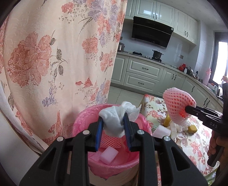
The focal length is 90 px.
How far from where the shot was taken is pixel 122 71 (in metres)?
1.773

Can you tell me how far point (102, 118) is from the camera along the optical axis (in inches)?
4.26

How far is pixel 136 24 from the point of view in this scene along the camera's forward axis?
4.676 feet

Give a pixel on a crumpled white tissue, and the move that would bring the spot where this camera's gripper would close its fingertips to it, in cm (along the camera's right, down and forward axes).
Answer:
(115, 118), offset (0.3, -0.4, -2.4)

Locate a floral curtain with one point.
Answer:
(57, 57)

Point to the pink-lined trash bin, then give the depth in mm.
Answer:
(80, 121), 246 mm

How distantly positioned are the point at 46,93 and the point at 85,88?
0.223 m

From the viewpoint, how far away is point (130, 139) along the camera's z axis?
2.78 inches

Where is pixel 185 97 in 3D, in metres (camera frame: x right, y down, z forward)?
(0.179, 0.009, 0.162)

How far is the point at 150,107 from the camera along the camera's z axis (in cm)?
48.5

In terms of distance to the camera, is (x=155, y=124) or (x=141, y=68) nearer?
(x=155, y=124)

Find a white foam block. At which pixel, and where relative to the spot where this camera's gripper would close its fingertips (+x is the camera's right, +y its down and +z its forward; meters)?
(109, 155), offset (-0.016, 0.202, 0.152)

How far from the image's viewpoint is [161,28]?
4.237 ft

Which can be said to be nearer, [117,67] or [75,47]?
[75,47]

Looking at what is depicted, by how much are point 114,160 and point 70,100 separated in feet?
0.978

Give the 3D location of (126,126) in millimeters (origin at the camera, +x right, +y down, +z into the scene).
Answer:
(14, 36, 94)

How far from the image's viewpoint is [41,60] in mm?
106

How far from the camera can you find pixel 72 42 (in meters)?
0.205

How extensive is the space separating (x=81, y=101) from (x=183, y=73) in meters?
1.954

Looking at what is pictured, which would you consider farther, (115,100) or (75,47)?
(115,100)

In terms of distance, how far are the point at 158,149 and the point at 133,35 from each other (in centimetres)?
221.4
